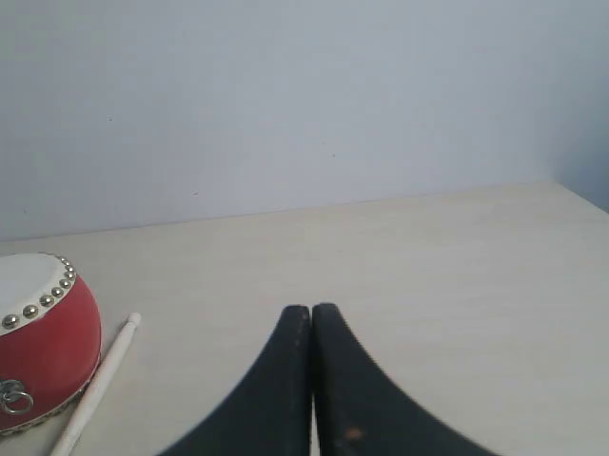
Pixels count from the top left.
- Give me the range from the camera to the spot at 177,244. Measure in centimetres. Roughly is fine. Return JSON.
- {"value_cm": 63}
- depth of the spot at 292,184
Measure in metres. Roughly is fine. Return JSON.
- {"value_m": 0.68}
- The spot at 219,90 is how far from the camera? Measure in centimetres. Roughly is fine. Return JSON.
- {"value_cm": 62}
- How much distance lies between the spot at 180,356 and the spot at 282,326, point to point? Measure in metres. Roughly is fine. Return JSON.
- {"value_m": 0.36}
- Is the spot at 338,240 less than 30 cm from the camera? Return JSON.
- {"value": false}
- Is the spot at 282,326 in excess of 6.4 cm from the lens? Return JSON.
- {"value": true}
